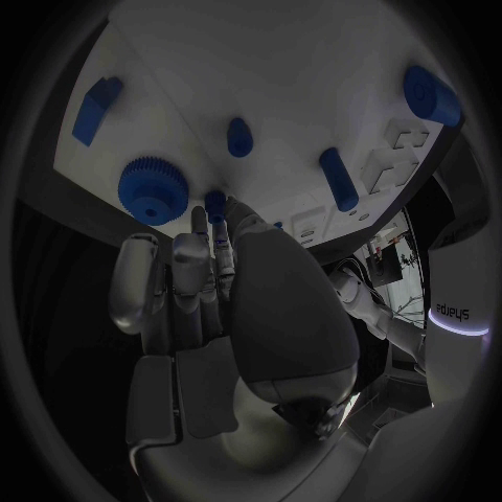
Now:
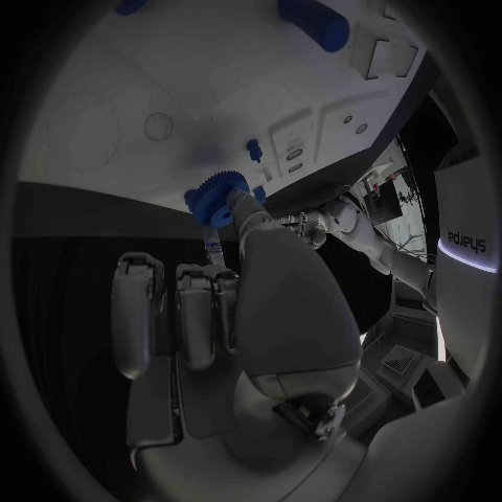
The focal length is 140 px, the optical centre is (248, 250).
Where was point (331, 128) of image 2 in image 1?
[338, 218]
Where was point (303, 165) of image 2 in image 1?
[313, 240]
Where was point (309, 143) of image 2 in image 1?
[320, 227]
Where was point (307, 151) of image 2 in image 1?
[318, 231]
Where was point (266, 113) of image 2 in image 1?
[292, 208]
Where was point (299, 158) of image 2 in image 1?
[311, 236]
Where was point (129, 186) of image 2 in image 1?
[177, 231]
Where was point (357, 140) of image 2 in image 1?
[359, 224]
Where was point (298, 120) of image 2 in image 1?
[314, 215]
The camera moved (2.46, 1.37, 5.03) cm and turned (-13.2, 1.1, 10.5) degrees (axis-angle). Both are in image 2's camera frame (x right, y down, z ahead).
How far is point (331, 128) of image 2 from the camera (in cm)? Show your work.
Same point in image 1: (338, 218)
Lens distortion: too large to triangulate
Depth ~ 13.7 cm
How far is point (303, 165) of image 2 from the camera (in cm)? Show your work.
Same point in image 1: (313, 240)
Lens distortion: too large to triangulate
Depth ~ 21.5 cm
